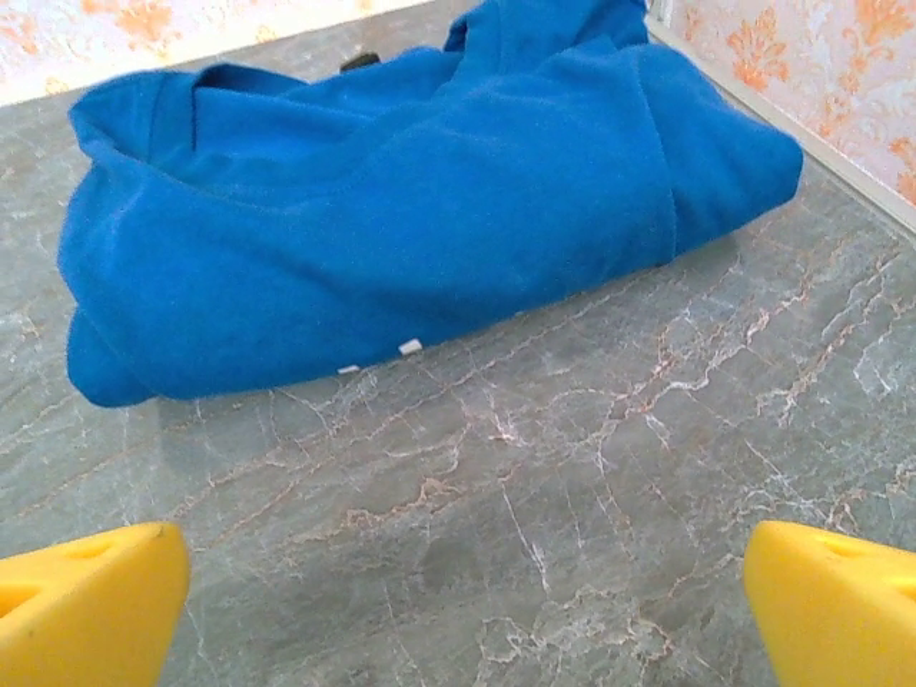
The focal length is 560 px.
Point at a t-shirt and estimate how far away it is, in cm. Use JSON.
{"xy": [387, 202], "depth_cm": 17.4}
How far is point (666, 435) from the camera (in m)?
0.168
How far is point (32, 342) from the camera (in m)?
0.218
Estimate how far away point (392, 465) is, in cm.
17.0
